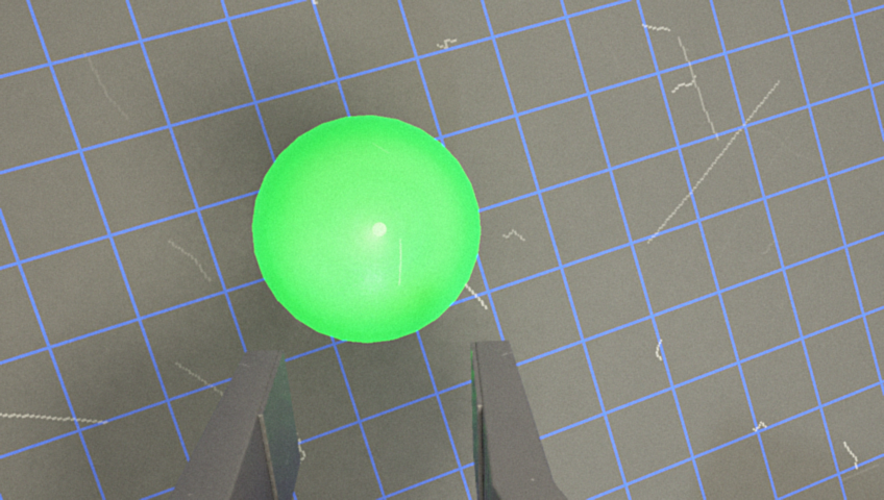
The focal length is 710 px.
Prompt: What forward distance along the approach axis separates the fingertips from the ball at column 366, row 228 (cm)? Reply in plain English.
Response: For the fingertips to be even with the ball at column 366, row 228, the arm must advance 4.9 centimeters.

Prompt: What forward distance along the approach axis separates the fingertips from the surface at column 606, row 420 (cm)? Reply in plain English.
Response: For the fingertips to be even with the surface at column 606, row 420, the arm must advance 8.8 centimeters.

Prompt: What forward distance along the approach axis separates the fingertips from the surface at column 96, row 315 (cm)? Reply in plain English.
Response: For the fingertips to be even with the surface at column 96, row 315, the arm must advance 8.0 centimeters.

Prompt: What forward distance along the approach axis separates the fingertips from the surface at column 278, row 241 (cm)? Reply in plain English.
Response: For the fingertips to be even with the surface at column 278, row 241, the arm must advance 5.4 centimeters.

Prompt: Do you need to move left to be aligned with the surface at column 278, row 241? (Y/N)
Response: Y.

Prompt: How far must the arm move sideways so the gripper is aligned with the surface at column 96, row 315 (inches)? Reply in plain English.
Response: Lining my fingers up with the surface at column 96, row 315 takes a sideways move of 3.3 inches to the left.

